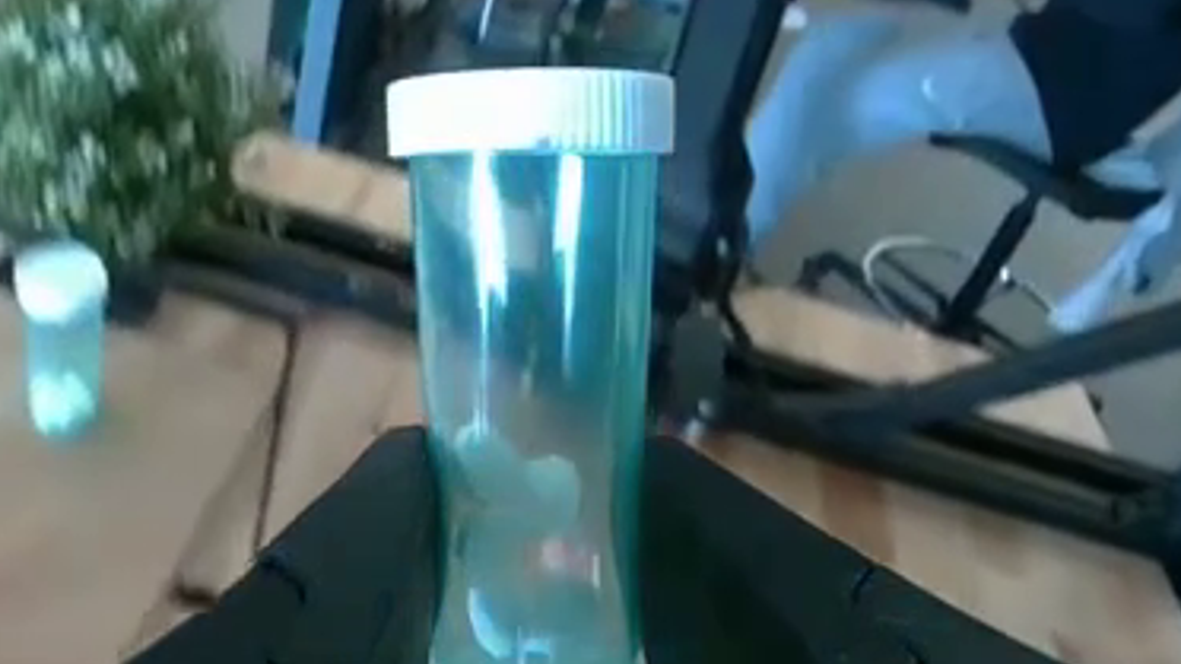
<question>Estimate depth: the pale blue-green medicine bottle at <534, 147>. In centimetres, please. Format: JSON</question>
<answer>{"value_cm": 9.3}</answer>
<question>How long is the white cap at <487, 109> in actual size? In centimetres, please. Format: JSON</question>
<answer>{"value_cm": 2.7}</answer>
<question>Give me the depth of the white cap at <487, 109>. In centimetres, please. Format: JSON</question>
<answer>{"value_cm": 9.3}</answer>
